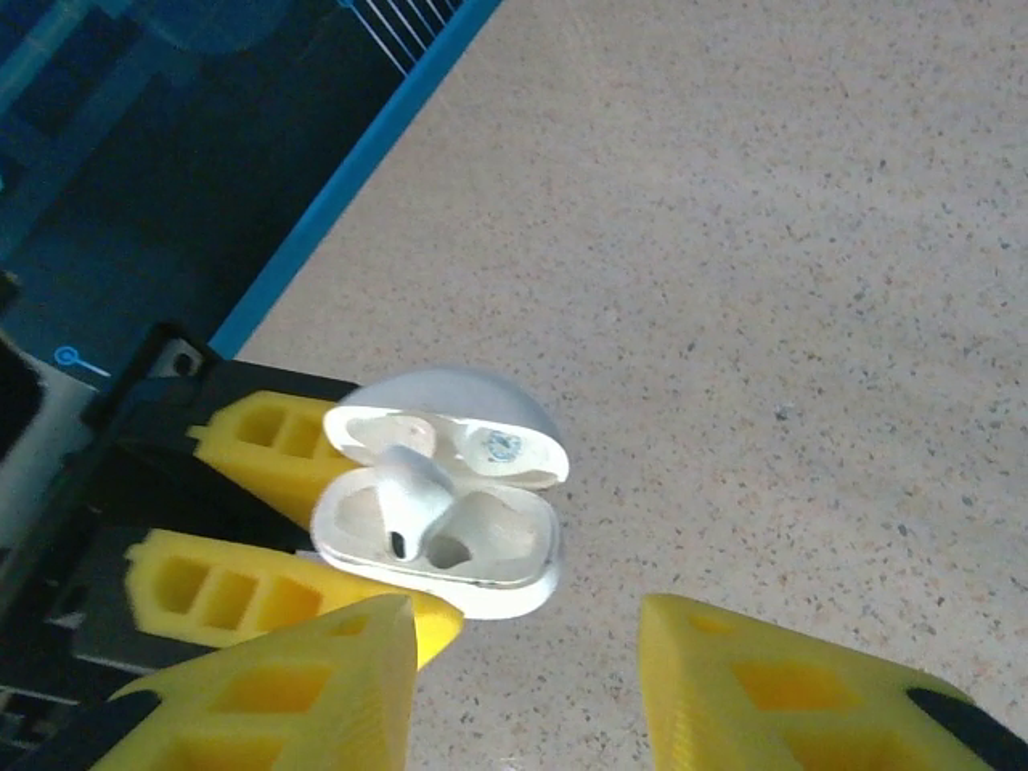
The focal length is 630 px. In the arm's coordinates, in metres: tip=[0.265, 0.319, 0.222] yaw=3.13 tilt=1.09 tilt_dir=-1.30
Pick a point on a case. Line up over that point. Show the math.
Case: at (482, 566)
Where the gripper would land: (777, 723)
Offset right in the image ~ -0.014 m
Offset up in the image ~ 0.014 m
Image right, in the arm's axes = (cos(yaw), sin(yaw)) = (cos(3.13), sin(3.13)) = (-1.000, 0.012)
Image up, in the arm's axes = (-sin(yaw), cos(yaw)) = (-0.012, -1.000)
Move = offset right * image right + offset up * image up = -0.014 * (-1.000, 0.012) + 0.014 * (-0.012, -1.000) = (0.014, -0.014) m
New position = tip + move = (0.265, 0.319) + (0.014, -0.014) = (0.279, 0.305) m
Distance to move = sqrt(0.014**2 + (-0.014)**2) = 0.01980 m
Lined up already (within 0.02 m)? 0.01980 < 0.02, so yes
